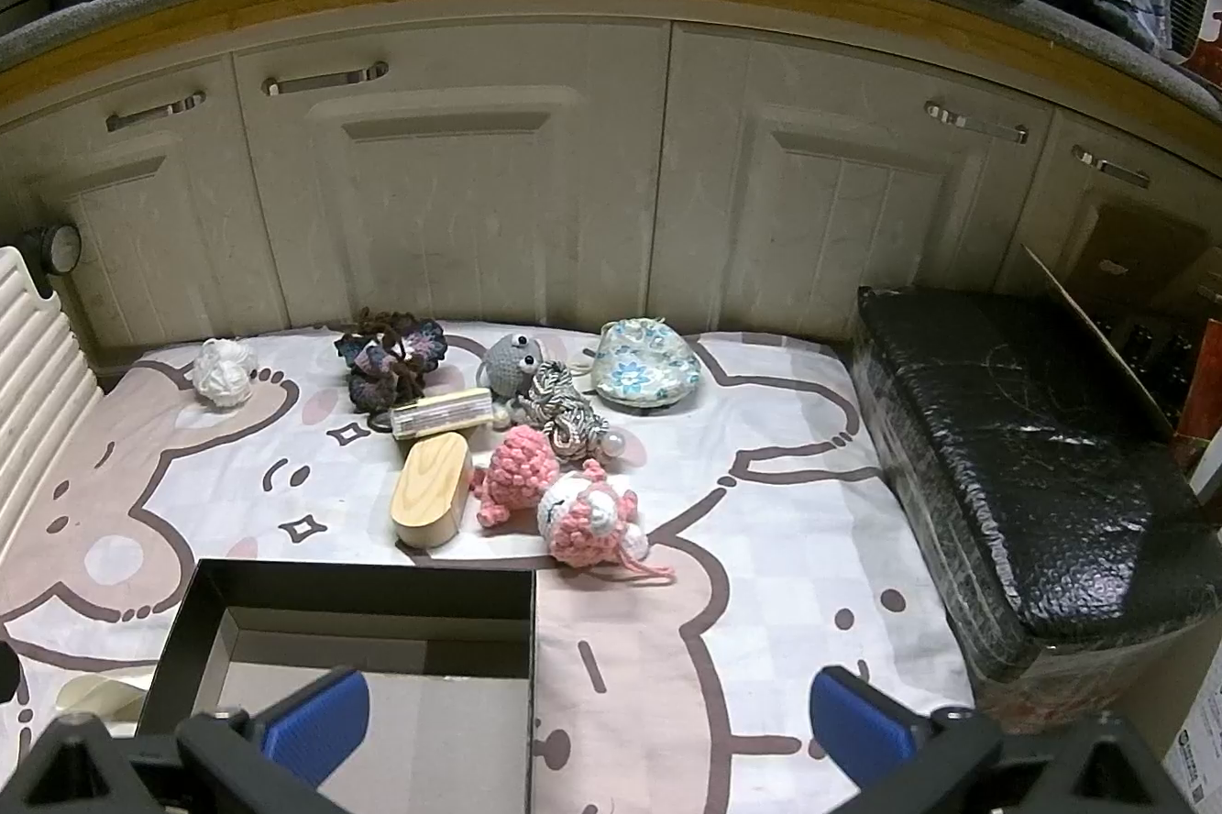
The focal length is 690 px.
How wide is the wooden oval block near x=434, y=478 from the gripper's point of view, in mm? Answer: 48 millimeters
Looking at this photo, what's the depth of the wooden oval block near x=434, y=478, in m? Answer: 0.447 meters
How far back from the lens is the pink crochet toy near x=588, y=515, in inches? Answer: 15.6 inches
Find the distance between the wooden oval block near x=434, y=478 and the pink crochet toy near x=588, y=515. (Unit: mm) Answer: 117 millimeters
